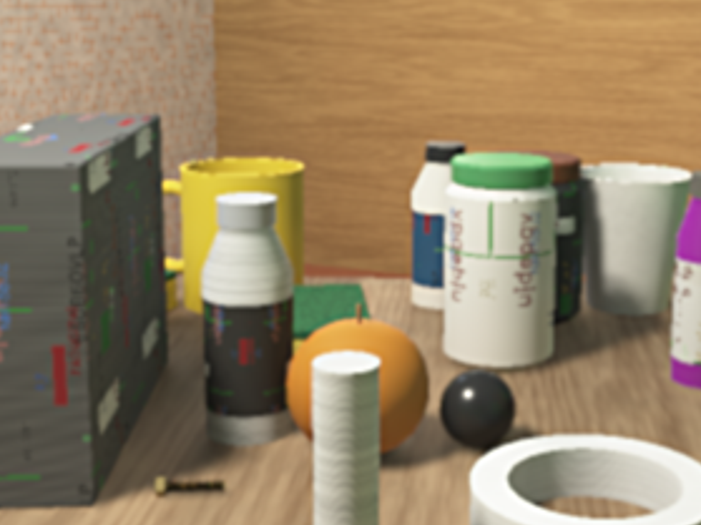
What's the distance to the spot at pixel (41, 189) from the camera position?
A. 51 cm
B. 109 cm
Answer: A.
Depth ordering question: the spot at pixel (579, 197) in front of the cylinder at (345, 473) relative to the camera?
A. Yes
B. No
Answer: B.
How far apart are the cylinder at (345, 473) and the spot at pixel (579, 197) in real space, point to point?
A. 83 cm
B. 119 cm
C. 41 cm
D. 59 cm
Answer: C.
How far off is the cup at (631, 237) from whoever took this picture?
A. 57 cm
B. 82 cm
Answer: B.
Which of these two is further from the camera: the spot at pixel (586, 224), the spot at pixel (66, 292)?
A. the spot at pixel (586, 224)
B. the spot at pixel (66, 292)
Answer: A.
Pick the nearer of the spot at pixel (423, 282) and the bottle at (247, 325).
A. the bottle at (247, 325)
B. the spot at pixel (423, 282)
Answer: A.
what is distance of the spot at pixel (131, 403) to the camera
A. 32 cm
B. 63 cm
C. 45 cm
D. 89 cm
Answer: B.
